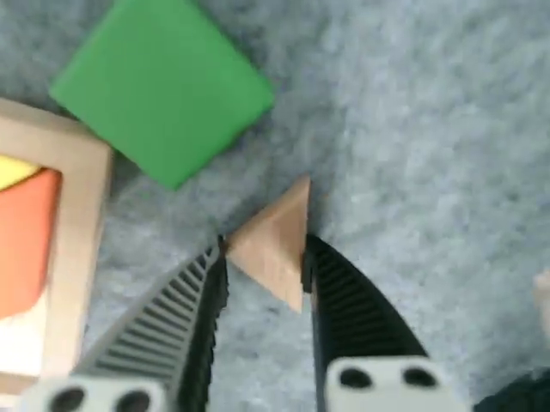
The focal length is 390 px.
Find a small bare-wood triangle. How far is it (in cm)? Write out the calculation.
Pixel: (273, 236)
Endpoints: (227, 238), (305, 244)
Span in pixels = sqrt((305 - 227)**2 + (244 - 238)**2) = 78 px
Actual span ~ 2.3 cm
Distance = focal length * actual span / span in pixels = 390 * 2.3 / 78 = 11.5 cm
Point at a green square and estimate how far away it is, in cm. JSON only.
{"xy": [164, 86], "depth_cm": 8.2}
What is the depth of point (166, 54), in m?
0.077
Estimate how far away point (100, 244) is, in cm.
11.7
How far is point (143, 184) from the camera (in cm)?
10.6
